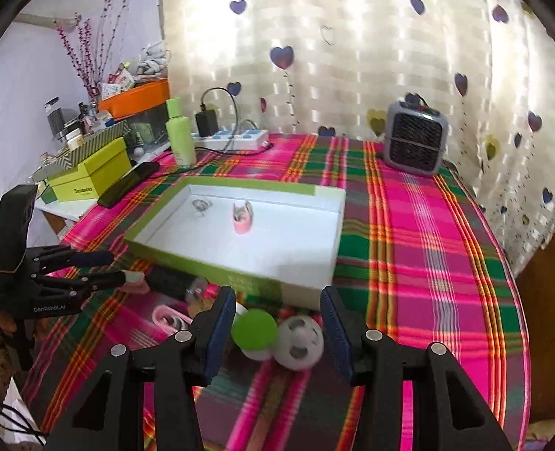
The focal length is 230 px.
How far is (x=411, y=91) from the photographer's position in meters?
0.406

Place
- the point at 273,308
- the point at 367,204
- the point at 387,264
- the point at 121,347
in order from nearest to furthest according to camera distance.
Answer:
the point at 121,347
the point at 273,308
the point at 387,264
the point at 367,204

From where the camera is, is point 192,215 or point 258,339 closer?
point 258,339

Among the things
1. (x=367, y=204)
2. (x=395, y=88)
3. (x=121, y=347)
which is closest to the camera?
(x=121, y=347)

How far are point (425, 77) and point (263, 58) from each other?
0.407 metres

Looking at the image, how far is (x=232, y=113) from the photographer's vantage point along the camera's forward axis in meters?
0.616

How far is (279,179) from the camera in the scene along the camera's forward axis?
14.23 inches

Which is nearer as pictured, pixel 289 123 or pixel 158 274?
pixel 158 274

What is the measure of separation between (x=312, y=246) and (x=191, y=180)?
216 mm

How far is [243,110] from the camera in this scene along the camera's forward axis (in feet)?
1.983

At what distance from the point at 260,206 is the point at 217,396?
0.776 feet

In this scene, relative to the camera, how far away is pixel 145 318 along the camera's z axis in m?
0.188

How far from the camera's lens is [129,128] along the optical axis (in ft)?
1.789

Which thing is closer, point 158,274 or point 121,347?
point 121,347

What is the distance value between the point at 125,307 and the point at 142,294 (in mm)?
26

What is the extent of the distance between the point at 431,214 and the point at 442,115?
185 millimetres

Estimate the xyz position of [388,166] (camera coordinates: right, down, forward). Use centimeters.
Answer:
(21.5, -11.5, 39.3)

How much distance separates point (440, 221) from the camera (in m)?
0.266

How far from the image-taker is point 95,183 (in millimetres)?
396

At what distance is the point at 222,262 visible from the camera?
0.241 meters

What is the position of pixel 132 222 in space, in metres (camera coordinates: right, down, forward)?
(-0.237, -0.007, 0.317)

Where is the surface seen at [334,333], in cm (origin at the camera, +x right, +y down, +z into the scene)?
(2.4, 4.5, 8.6)

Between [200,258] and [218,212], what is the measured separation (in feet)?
0.275
